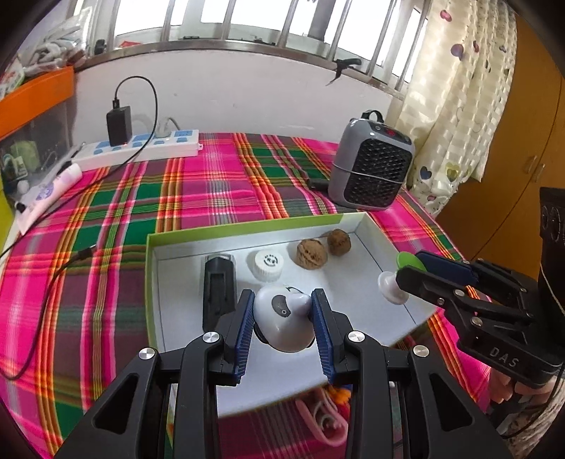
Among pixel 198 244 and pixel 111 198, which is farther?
pixel 111 198

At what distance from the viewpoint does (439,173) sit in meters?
0.618

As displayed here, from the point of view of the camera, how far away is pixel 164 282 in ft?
0.557

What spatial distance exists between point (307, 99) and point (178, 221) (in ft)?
1.557

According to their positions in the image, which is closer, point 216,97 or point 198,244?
point 198,244

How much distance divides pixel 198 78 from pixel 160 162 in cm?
24.7

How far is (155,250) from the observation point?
173 millimetres

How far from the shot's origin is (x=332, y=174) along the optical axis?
0.286 m

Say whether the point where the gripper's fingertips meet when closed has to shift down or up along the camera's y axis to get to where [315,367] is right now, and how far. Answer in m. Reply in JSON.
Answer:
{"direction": "down", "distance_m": 0.066}

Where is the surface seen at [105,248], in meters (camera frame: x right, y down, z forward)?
(-0.188, 0.009, 0.175)

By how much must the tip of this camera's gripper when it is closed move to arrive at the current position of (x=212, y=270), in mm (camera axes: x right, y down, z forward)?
(-55, -10, 36)

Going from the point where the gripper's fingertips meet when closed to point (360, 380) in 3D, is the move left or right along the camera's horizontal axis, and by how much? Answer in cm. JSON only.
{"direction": "right", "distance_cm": 2.5}

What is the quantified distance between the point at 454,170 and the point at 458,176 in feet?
0.123

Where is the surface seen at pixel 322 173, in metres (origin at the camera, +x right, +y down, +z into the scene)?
(0.076, -0.124, 0.386)

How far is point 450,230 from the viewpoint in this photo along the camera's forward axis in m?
0.815

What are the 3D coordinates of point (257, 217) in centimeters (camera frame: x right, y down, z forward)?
(-3.0, -2.6, 25.7)

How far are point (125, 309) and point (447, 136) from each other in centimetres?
87.3

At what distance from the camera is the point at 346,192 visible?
0.282 meters

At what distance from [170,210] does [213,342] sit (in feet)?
0.672

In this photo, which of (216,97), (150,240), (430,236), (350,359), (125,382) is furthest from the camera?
(216,97)

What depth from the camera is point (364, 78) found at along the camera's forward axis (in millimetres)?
466

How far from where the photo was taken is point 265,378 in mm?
137

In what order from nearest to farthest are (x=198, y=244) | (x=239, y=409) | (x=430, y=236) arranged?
(x=239, y=409) → (x=198, y=244) → (x=430, y=236)

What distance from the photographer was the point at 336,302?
0.198 meters

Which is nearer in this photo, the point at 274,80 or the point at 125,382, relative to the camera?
the point at 125,382

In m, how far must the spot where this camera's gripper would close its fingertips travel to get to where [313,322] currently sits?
0.031

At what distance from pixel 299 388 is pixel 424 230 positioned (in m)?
0.343
